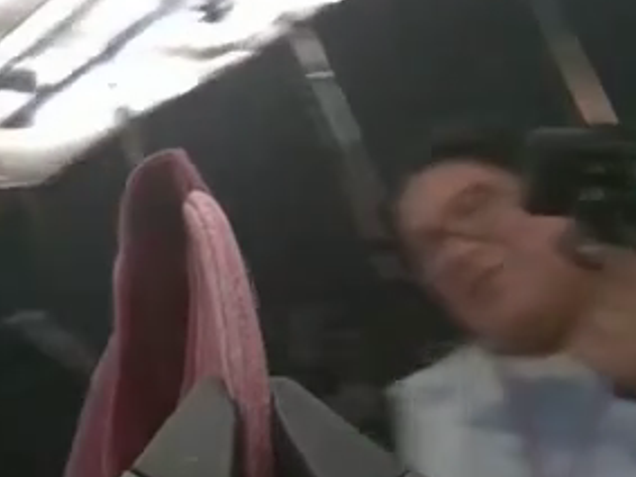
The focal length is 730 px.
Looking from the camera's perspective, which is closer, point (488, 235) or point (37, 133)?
point (488, 235)

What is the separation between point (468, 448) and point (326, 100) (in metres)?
1.272

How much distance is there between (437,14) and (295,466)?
1.753 metres

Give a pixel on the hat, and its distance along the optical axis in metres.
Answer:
(221,363), 0.099 metres

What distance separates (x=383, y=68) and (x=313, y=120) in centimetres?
20.3

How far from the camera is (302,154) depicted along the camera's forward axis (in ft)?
6.145

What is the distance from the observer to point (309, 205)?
6.172 feet

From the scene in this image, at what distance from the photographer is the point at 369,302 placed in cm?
186.0

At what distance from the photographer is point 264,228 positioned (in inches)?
75.85

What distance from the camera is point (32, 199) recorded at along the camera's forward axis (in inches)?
86.52

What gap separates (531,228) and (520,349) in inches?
4.45

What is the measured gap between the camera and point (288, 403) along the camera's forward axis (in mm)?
94

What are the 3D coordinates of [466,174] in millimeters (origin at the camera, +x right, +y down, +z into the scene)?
(138, -60, 746)

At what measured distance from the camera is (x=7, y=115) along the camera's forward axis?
3.388m

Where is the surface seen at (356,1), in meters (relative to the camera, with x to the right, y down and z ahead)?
(0.080, -0.557, 1.801)

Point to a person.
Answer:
(585, 304)

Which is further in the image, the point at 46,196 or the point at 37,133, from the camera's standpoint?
the point at 37,133

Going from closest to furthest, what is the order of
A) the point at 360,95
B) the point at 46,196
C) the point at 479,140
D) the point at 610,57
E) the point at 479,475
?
the point at 479,475 → the point at 479,140 → the point at 610,57 → the point at 360,95 → the point at 46,196

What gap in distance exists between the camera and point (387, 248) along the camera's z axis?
6.017 feet
